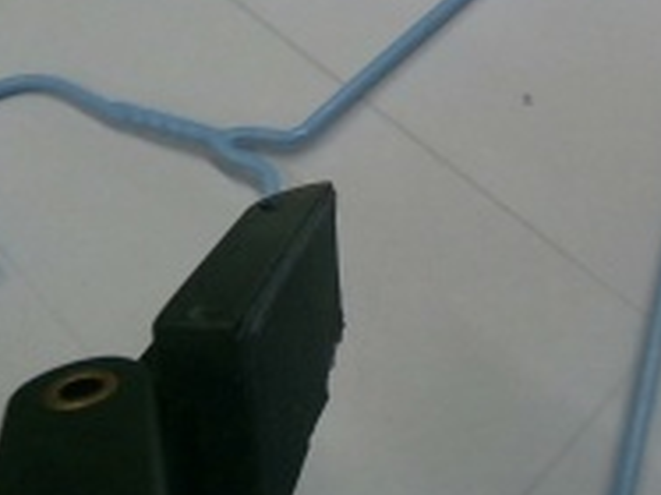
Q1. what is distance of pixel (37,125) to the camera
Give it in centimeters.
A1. approximately 22.8cm

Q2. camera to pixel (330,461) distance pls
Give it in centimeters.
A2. approximately 17.1cm

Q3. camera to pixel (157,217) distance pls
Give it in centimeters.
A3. approximately 20.7cm

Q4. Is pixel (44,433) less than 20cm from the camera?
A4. yep

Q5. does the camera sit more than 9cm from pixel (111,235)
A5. yep

